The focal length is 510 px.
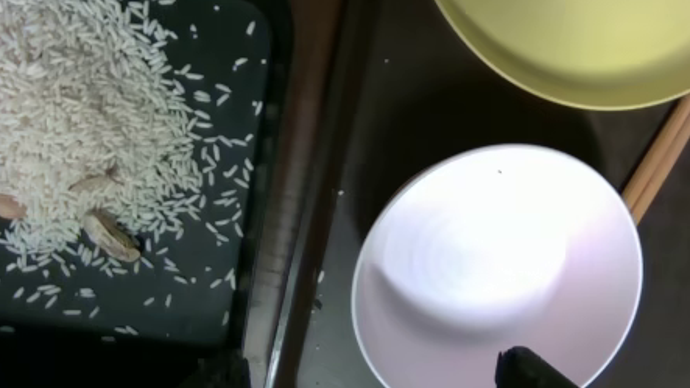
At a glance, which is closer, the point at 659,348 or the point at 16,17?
the point at 16,17

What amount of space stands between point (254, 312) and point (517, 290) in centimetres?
12.8

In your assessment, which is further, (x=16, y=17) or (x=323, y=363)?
(x=323, y=363)

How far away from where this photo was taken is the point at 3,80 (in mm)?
206

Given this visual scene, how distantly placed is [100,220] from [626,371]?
0.272 m

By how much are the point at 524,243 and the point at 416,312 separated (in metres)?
0.061

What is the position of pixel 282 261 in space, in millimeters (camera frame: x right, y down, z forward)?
(-28, 31, 235)

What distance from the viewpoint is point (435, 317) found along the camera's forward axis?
24.3cm

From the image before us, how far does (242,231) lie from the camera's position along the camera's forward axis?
0.754 feet

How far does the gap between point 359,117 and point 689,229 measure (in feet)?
0.583

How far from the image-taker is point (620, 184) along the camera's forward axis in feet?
0.783

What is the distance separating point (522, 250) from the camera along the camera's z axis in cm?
24.0

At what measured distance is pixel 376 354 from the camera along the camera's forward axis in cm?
20.9

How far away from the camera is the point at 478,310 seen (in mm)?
245

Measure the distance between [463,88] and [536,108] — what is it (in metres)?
0.036

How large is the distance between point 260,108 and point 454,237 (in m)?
0.106

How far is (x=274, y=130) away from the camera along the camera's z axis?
0.724 ft

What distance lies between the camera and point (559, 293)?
237 millimetres

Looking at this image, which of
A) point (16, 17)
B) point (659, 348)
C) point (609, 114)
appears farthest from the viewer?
point (659, 348)

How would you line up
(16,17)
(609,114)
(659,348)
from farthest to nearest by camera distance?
(659,348) → (609,114) → (16,17)

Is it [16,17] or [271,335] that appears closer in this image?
[16,17]

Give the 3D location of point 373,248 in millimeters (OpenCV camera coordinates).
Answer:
(13, 24, 225)

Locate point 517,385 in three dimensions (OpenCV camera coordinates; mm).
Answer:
(29, 32, 83)
